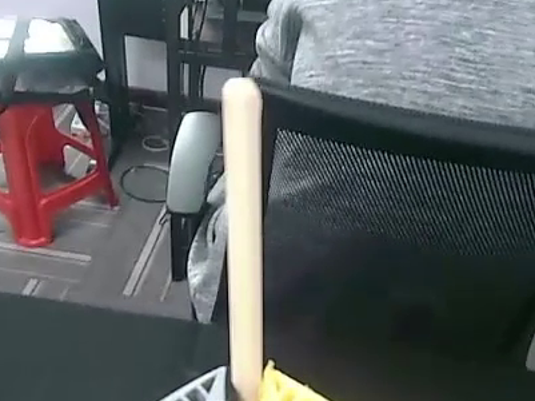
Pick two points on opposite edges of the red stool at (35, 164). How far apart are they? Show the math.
Actual span: about 35.7 cm
Edges: (27, 102), (46, 243)
Span in the image = sqrt((46 - 27)^2 + (243 - 102)^2) = 142 px
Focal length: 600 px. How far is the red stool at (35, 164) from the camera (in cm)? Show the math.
Depth = focal length * actual span / span in the image = 600 * 35.7 / 142 = 150.8 cm
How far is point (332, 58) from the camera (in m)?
0.65
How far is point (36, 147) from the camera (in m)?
1.69
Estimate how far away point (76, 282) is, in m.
1.51
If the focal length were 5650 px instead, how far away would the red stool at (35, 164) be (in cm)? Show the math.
Depth = focal length * actual span / span in the image = 5650 * 35.7 / 142 = 1420.5 cm
